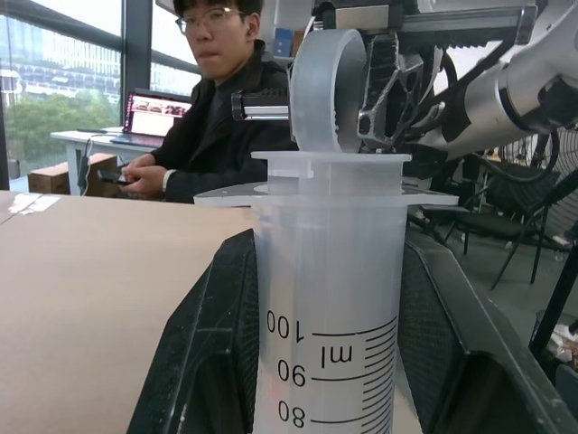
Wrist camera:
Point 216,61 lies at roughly 897 mm from the camera.
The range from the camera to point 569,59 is 231 mm.
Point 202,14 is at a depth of 852 mm.
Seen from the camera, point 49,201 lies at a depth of 522 mm.
